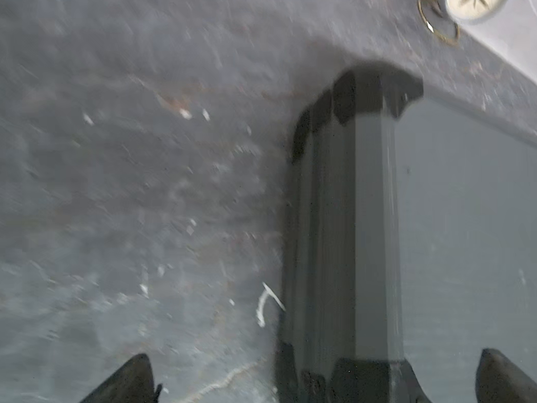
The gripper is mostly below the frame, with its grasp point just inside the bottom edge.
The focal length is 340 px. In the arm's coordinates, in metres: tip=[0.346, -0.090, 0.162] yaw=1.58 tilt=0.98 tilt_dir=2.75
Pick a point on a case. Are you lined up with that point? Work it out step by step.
Case: pixel (363, 398)
Going straight down, the gripper lands at: (198, 359)
Offset right in the image ≈ 0.056 m
Offset up in the image ≈ -0.014 m
Image right, in the arm's axes = (cos(yaw), sin(yaw)) = (cos(1.58), sin(1.58)) = (-0.009, 1.000)
Image up, in the arm's axes = (-sin(yaw), cos(yaw)) = (-1.000, -0.009)
Move = offset right * image right + offset up * image up = 0.056 * (-0.009, 1.000) + (-0.014) * (-1.000, -0.009) = (0.013, 0.056) m
New position = tip + move = (0.346, -0.090) + (0.013, 0.056) = (0.359, -0.034) m
Length of the move = sqrt(0.013^2 + 0.056^2) = 0.057 m
Lined up (within 0.02 m)? 0.057 >= 0.02, so no
